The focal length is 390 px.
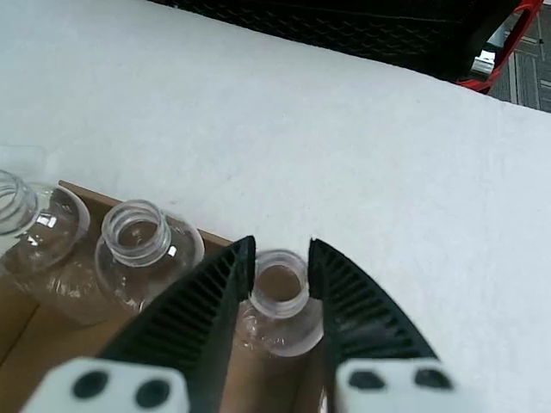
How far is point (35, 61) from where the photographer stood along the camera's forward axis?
12.99 inches

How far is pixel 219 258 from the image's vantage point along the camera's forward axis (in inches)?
4.99

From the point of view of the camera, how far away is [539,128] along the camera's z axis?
0.351 metres

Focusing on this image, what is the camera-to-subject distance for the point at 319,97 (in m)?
0.337

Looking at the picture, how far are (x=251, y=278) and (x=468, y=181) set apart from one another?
23.9 centimetres

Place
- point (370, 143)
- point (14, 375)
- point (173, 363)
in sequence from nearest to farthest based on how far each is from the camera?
1. point (173, 363)
2. point (14, 375)
3. point (370, 143)

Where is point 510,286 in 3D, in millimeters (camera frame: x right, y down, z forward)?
(157, 55, 268)

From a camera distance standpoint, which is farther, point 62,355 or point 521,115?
point 521,115

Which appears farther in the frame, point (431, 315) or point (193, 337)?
point (431, 315)

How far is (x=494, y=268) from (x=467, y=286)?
28 millimetres

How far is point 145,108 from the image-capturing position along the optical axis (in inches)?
12.11

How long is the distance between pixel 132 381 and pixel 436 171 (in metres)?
0.290

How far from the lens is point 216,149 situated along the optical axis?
295 millimetres

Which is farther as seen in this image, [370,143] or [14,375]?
[370,143]

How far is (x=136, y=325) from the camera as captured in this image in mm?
92

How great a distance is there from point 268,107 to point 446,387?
0.280 m

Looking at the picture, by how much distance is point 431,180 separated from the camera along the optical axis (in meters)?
0.307

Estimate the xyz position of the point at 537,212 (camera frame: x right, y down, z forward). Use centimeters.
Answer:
(20.0, 0.5, 30.4)

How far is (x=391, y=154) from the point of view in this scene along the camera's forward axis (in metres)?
0.315

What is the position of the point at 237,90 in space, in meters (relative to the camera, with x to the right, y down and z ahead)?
(-0.038, -0.099, 0.329)

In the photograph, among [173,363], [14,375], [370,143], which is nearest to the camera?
[173,363]

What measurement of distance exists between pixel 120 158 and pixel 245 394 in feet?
0.598

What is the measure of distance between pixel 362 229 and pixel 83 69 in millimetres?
265
